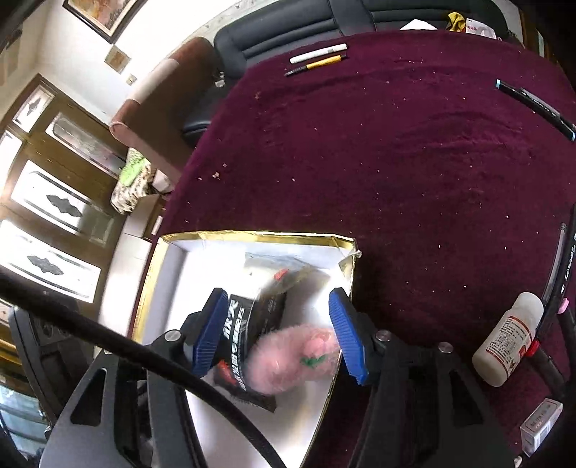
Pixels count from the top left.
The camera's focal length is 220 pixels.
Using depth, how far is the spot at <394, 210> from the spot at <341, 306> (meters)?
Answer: 0.104 meters
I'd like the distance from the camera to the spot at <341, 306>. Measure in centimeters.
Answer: 10.4 centimeters
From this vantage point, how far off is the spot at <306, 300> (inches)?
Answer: 6.8 inches
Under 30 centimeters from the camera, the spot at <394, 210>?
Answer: yes
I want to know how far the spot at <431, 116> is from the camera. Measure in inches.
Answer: 6.7 inches
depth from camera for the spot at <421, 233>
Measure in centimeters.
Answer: 14.6 centimeters
